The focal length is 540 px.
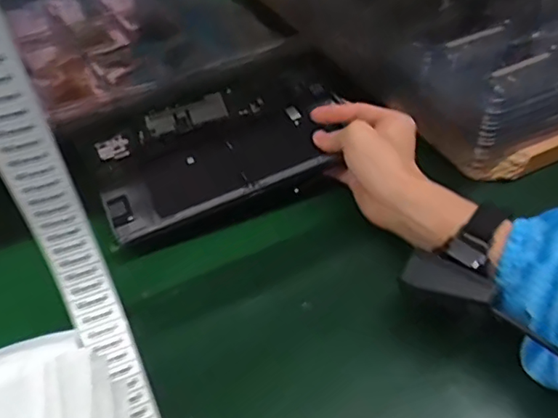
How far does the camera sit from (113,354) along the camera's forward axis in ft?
1.314

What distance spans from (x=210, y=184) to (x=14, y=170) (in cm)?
19.1

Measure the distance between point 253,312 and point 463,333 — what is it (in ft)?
0.530

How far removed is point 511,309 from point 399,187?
0.125 m

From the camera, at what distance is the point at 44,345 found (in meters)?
0.296

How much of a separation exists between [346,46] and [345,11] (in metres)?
0.038

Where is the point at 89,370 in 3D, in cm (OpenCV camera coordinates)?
(-10.4, 8.9, 29.4)

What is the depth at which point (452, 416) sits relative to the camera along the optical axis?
35.6 cm

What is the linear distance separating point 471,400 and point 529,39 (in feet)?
1.296

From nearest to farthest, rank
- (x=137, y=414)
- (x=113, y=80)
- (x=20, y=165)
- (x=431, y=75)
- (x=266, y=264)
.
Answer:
(x=20, y=165)
(x=137, y=414)
(x=266, y=264)
(x=431, y=75)
(x=113, y=80)

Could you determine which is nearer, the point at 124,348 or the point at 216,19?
the point at 124,348

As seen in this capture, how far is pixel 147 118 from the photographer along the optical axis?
580mm

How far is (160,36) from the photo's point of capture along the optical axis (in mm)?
740

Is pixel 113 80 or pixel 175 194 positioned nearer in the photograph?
pixel 175 194

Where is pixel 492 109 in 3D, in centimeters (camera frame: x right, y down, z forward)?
(18.9, -8.7, 47.4)

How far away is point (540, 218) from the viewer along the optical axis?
0.393 m

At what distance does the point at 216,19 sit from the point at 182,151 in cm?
30.5

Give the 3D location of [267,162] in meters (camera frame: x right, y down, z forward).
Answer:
(-0.011, -0.042, 0.514)

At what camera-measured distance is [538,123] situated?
0.517 meters

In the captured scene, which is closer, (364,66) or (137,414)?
(137,414)

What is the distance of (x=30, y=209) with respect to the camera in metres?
0.363

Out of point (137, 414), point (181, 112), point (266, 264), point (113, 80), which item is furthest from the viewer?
point (113, 80)

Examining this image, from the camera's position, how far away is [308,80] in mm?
585
